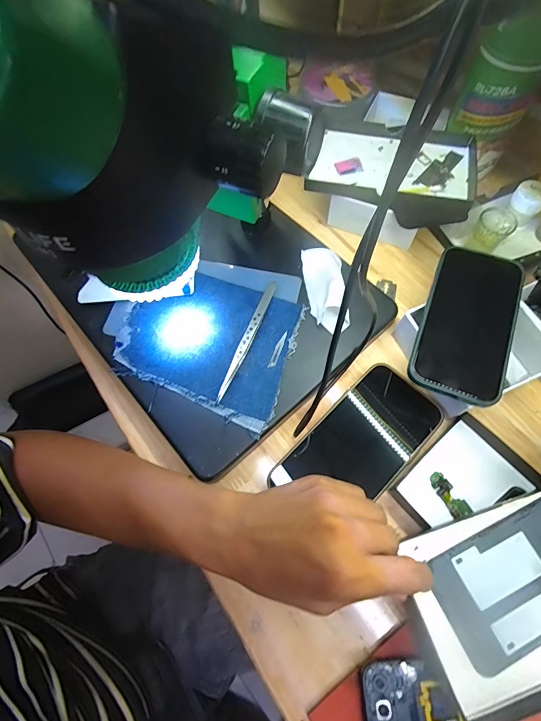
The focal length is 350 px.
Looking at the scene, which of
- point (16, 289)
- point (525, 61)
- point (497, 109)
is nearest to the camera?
point (525, 61)

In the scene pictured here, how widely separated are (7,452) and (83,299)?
163 mm

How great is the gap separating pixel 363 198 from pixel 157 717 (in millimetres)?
544

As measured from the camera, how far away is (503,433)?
12.97 inches

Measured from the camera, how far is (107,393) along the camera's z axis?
35.6 centimetres

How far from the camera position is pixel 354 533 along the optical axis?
0.210 metres

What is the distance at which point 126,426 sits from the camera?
1.127 ft

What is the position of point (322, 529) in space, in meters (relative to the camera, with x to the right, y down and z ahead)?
(0.031, 0.100, 0.209)

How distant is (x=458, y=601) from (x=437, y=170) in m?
0.410

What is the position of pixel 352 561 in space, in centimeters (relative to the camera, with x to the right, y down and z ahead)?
(4.6, 11.3, 19.9)

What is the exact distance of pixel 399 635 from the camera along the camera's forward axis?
0.270 meters

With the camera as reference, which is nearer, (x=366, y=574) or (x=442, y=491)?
(x=366, y=574)

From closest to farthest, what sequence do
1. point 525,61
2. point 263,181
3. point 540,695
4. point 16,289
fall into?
1. point 263,181
2. point 540,695
3. point 525,61
4. point 16,289

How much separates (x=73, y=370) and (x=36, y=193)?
2.595ft

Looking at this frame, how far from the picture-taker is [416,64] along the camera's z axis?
1.629 ft

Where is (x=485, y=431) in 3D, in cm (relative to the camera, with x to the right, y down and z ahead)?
(20.1, 6.6, 33.1)

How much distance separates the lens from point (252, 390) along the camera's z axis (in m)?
0.329

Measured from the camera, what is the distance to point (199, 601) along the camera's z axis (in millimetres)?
387

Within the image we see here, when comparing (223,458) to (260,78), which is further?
(223,458)

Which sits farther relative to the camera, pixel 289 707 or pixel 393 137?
pixel 393 137

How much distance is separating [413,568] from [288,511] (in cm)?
7.9

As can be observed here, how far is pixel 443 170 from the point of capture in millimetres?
389

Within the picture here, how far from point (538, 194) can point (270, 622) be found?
49.0 centimetres
